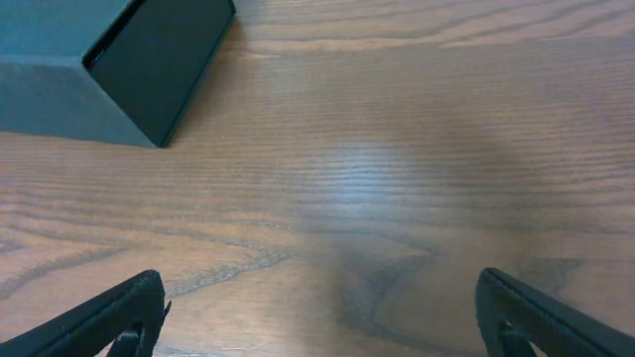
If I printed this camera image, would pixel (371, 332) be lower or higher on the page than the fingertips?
Lower.

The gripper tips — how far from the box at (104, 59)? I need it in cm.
Approximately 19.4 cm.

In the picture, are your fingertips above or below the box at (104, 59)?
Below.

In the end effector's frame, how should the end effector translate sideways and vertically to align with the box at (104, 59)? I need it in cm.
Left by 12.9 cm, up by 5.6 cm.

